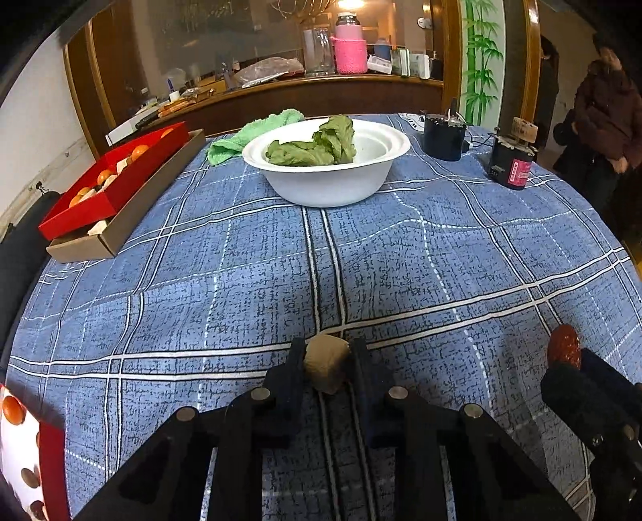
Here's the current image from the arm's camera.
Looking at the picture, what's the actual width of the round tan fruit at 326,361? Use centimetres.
1.8cm
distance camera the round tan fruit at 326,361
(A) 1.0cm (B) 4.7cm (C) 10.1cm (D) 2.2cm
C
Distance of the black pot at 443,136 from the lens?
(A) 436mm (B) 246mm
B
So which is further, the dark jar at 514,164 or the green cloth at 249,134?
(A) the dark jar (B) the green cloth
B
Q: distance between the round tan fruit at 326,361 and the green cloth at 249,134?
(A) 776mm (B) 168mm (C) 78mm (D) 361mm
D
